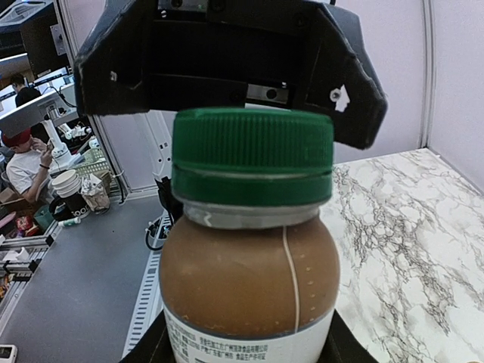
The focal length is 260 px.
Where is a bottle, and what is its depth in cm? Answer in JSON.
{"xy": [249, 268], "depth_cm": 5.0}
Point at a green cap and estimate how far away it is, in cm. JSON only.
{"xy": [239, 156], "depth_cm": 4.8}
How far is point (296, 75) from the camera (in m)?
0.13
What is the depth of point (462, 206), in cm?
44.9
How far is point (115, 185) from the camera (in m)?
0.84
